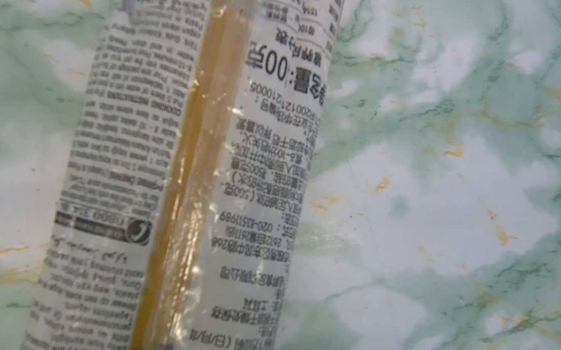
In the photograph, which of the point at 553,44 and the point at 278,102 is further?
the point at 553,44

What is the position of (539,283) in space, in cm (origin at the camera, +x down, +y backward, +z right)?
(4.8, -16.0, 11.8)

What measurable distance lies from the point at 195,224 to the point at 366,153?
84 millimetres

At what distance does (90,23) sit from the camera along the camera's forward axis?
0.441ft

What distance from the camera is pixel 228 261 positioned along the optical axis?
101 mm

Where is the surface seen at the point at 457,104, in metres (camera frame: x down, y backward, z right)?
(-0.029, -0.164, 0.080)

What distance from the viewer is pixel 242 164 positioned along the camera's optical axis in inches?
4.17

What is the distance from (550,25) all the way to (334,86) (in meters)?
0.12

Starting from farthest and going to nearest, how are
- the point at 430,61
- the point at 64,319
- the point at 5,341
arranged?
the point at 430,61
the point at 5,341
the point at 64,319

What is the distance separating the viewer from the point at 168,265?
0.312 feet

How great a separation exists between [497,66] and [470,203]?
0.06 m

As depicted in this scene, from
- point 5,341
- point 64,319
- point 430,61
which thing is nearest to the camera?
point 64,319

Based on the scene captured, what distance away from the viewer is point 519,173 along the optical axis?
166mm

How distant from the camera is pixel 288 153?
0.379 ft

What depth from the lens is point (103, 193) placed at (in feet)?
0.31

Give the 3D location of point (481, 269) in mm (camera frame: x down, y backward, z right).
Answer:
(40, -155, 89)

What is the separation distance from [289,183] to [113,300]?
0.06 meters

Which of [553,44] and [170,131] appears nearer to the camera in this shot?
[170,131]

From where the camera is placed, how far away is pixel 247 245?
0.344 feet

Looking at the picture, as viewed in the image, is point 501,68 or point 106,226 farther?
point 501,68

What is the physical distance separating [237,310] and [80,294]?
0.149 ft

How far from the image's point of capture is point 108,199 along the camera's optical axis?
9.5 cm

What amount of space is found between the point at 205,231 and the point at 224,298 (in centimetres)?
2.0
